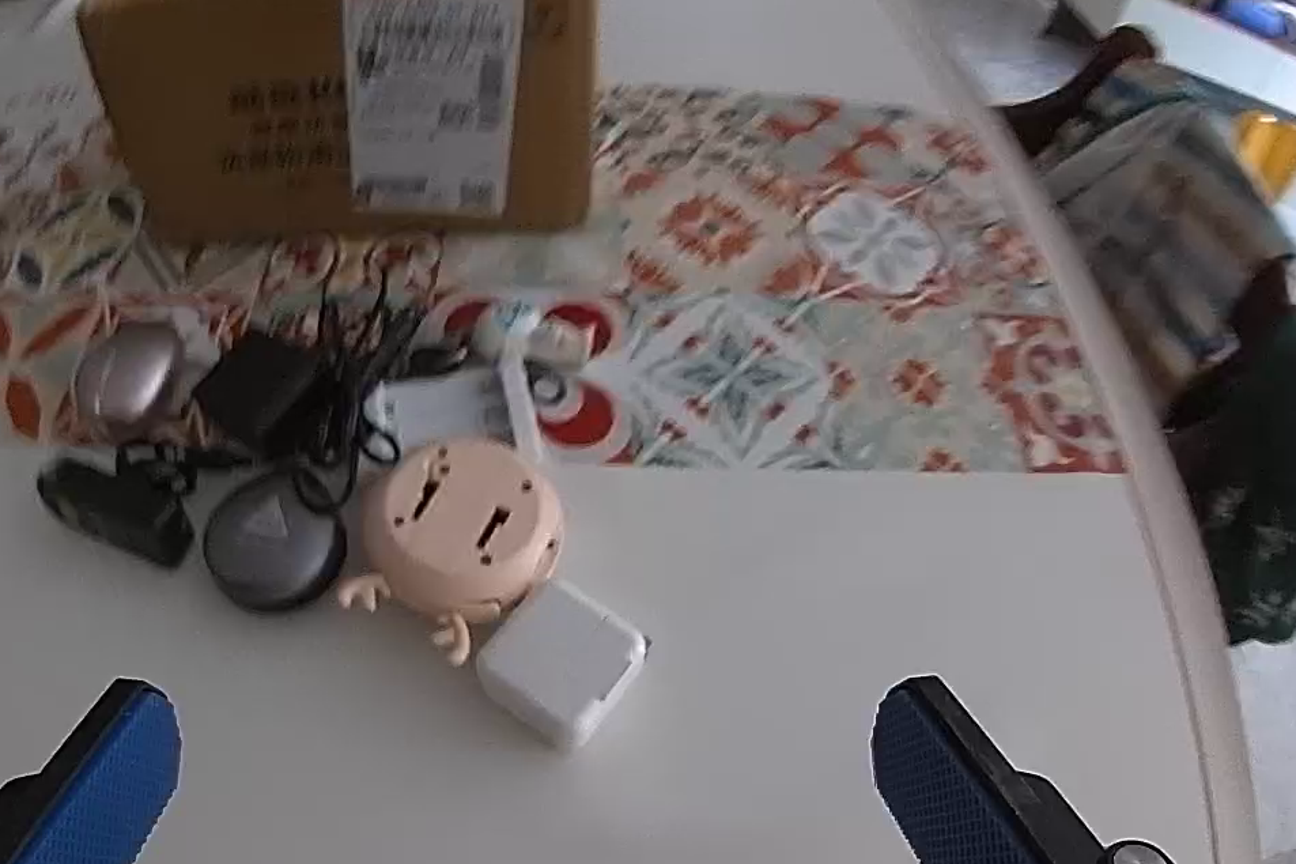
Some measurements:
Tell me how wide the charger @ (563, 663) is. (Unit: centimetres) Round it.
Around 4 cm across.
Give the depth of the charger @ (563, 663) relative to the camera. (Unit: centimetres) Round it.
I'd say 26 cm.
